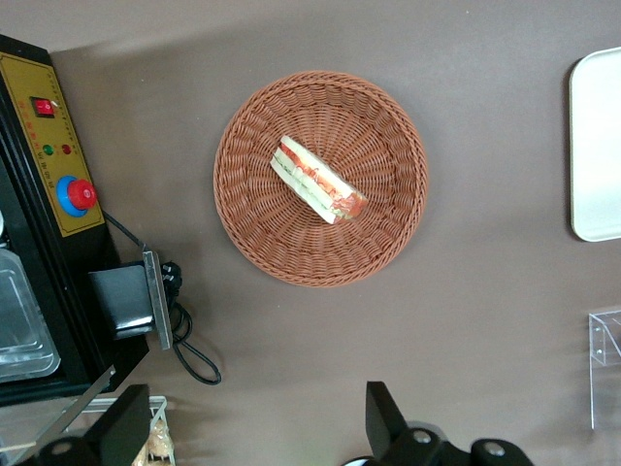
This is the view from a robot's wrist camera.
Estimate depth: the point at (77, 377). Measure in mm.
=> 512 millimeters.
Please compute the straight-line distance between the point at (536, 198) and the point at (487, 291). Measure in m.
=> About 0.160 meters, straight-line.
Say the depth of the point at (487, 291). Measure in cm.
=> Somewhere near 59.8 centimeters.
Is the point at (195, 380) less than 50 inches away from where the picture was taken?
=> yes
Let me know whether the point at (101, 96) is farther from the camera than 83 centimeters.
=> no
